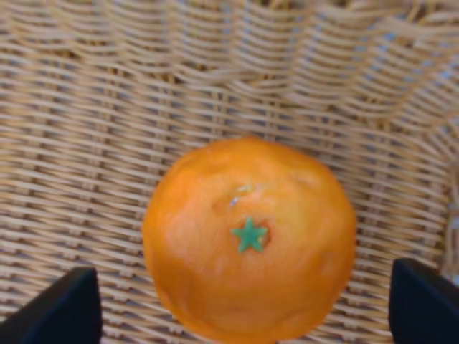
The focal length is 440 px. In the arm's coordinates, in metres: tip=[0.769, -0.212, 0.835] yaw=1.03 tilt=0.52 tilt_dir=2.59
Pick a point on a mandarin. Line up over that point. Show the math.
Mandarin: pixel (251, 240)
Spot straight below the gripper: (237, 277)
Error right in the picture ≈ 0.004 m
Error up in the picture ≈ 0.011 m
Picture right, in the arm's axes = (cos(yaw), sin(yaw)) = (cos(1.03), sin(1.03)) = (0.515, 0.857)
Picture up, in the arm's axes = (-sin(yaw), cos(yaw)) = (-0.857, 0.515)
Move = error right × picture right + error up × picture up = 0.004 × (0.515, 0.857) + 0.011 × (-0.857, 0.515) = (-0.007, 0.009) m
Target = tip + move = (0.769, -0.212) + (-0.007, 0.009) = (0.762, -0.203) m
Length of the move = √((-0.007)² + 0.009²) = 0.011 m
Lined up before the move (within 0.02 m)? 0.011 < 0.02, so yes
